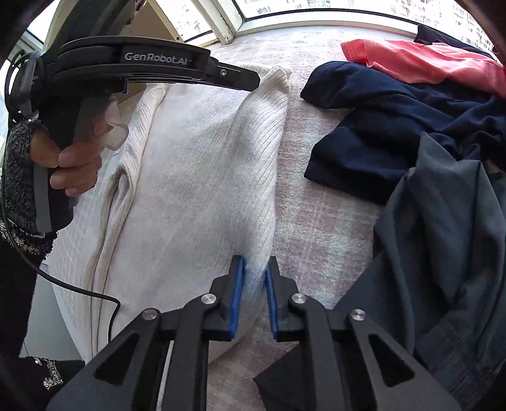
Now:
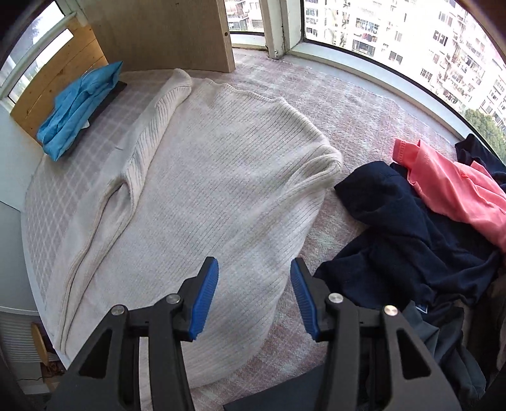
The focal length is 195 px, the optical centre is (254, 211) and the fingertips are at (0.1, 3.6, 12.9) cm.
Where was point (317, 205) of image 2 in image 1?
[279, 104]
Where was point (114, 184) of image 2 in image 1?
[115, 179]
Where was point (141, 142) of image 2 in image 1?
[131, 137]
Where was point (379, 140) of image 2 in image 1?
[333, 57]
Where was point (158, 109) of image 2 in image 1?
[140, 111]
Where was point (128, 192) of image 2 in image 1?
[127, 178]
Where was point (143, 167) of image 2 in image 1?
[137, 154]
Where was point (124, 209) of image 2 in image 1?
[126, 193]
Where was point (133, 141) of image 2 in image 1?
[125, 141]
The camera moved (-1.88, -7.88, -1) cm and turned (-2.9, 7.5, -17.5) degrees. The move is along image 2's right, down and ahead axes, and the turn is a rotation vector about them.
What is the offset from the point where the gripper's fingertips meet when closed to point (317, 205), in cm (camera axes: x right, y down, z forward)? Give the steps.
In image 1: (279, 104)
Lens distortion: too large to triangulate
Depth by eye ≈ 15.9 cm
Right of the camera ≈ 5.3 cm
Down from the camera ≈ -0.5 cm
From the fingertips = (right, down, depth) - fingertips = (5.3, -0.5, 15.9) - (0.1, 3.6, 12.9) = (5.2, -4.1, 3.0) cm
Between the fingers? no
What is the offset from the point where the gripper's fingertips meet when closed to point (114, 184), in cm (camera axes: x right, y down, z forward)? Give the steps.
In image 1: (115, 179)
Lens distortion: too large to triangulate
Depth by eye ≈ 19.3 cm
Right of the camera ≈ -17.2 cm
Down from the camera ≈ -3.3 cm
From the fingertips = (right, down, depth) - fingertips = (-17.2, -3.3, 19.3) - (0.1, 3.6, 12.9) = (-17.3, -6.9, 6.4) cm
Between the fingers? no
